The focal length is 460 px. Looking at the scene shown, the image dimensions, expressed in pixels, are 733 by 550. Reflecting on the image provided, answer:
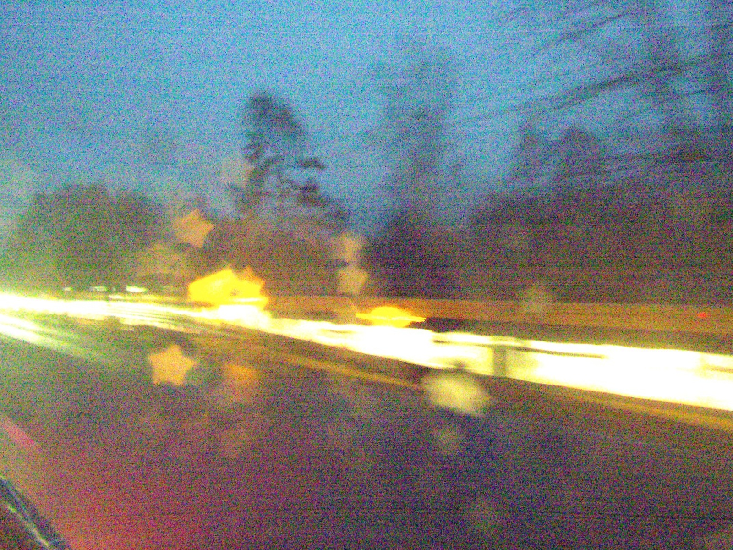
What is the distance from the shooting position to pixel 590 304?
11294 millimetres

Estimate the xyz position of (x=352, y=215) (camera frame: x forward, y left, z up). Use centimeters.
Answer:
(4225, 123, 535)

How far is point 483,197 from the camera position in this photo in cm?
6292

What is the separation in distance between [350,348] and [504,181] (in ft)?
78.3

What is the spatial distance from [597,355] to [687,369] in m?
1.72

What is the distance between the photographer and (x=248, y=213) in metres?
53.0

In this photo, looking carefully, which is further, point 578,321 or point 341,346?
point 341,346

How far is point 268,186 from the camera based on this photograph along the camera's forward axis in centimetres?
5133

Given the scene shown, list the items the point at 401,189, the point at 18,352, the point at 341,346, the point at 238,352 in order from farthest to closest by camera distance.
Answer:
1. the point at 401,189
2. the point at 238,352
3. the point at 341,346
4. the point at 18,352

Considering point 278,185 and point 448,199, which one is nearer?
point 448,199

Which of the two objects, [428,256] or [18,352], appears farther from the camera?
[428,256]

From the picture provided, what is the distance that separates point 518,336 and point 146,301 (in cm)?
2274

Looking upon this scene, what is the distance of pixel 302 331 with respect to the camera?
17.7 metres

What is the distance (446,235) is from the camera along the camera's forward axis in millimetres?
27400

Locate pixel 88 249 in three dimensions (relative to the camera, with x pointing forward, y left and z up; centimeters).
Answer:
(7545, 4488, 411)

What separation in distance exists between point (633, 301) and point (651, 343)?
93cm

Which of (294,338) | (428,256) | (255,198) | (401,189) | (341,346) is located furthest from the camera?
(255,198)

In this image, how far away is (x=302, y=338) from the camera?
1771cm

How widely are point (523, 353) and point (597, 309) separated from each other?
2.06 meters

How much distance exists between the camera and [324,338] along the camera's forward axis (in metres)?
16.5

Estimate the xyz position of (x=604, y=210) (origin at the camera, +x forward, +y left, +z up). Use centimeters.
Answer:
(3228, -1708, 448)

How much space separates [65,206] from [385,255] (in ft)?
188

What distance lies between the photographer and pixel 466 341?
40.6 ft
